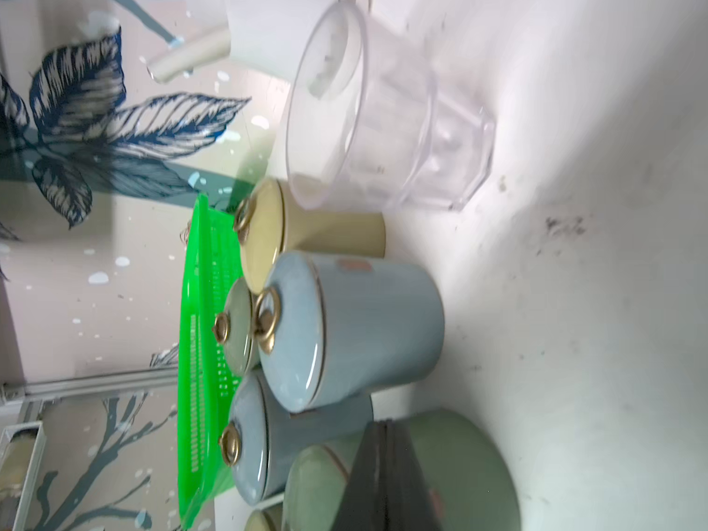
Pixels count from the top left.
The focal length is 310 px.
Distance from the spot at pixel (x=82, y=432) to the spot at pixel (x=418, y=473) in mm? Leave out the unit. 1039
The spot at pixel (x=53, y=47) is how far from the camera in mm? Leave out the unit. 420
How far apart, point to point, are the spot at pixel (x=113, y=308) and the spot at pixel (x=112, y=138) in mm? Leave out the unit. 388
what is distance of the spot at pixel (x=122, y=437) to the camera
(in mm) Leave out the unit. 836
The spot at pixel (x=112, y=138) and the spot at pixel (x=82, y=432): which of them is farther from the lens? spot at pixel (x=82, y=432)
